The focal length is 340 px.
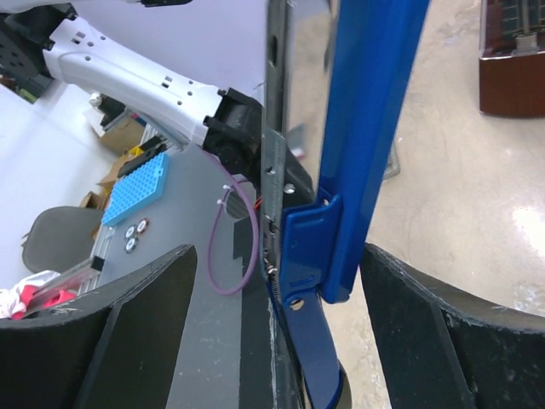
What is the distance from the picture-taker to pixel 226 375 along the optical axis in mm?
391

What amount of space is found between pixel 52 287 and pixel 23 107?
2.16 meters

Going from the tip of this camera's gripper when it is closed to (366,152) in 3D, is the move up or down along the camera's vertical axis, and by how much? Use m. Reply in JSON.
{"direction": "up", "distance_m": 0.034}

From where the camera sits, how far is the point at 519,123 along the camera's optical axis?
34.2 centimetres

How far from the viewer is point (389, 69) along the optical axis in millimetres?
84

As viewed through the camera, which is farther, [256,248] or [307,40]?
[256,248]

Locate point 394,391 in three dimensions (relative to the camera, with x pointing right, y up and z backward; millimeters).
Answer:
(36, -56, -103)

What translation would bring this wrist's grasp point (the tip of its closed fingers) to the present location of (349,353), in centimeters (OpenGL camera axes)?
(7.1, -12.4, -17.9)

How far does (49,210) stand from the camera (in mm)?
1297

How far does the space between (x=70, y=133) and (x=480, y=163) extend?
2.84 m

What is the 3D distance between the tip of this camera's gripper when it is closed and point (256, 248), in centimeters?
31.8

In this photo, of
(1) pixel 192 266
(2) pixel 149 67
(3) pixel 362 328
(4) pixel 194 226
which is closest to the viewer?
(1) pixel 192 266

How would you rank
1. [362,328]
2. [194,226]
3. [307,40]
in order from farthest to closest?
[194,226] > [362,328] > [307,40]

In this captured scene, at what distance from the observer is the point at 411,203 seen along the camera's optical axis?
0.37 meters

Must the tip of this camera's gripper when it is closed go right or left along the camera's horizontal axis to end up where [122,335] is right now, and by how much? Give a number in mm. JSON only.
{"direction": "left", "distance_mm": 37}

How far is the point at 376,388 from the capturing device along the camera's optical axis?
29.8 cm

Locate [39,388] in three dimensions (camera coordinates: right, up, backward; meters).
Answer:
(-0.042, -0.032, -0.059)

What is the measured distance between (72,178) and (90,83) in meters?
2.35

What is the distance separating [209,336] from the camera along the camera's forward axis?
43.8 centimetres

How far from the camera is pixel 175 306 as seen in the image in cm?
12.3

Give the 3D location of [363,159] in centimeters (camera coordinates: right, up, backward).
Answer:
(2.5, 1.5, -9.9)

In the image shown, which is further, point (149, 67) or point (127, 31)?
point (127, 31)

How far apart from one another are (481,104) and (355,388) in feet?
1.06

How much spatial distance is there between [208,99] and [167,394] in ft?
1.18

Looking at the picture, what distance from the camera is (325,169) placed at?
0.353ft

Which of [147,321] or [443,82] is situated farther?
[443,82]

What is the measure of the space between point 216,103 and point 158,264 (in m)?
0.33
